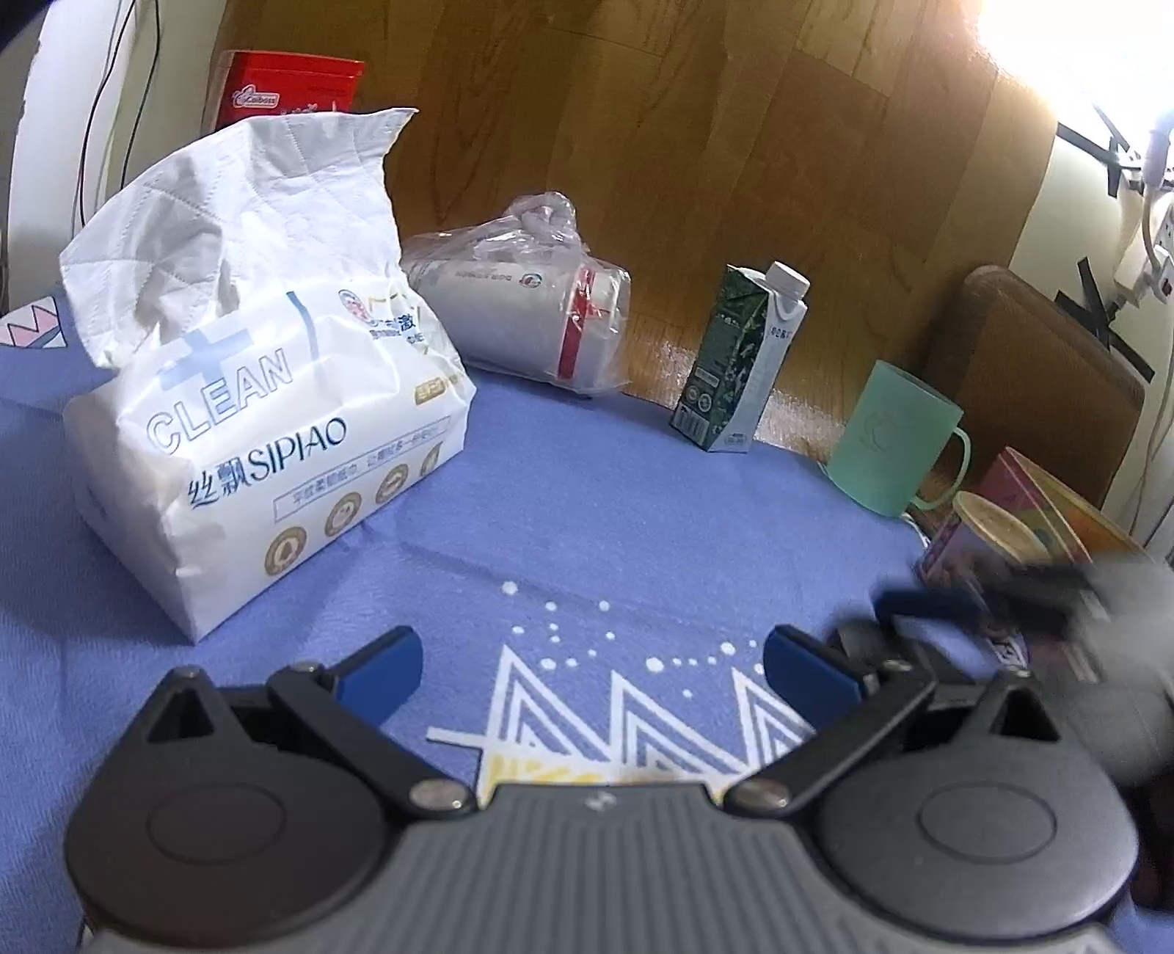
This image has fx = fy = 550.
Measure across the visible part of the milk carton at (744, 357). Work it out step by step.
True span ≈ 5.5 cm
Edge pixels: (701, 341), (780, 370)
Apparent span = √((780 - 701)² + (370 - 341)²) = 84 px
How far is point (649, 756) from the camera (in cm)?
14.6
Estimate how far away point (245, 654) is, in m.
0.124
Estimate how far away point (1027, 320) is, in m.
0.365
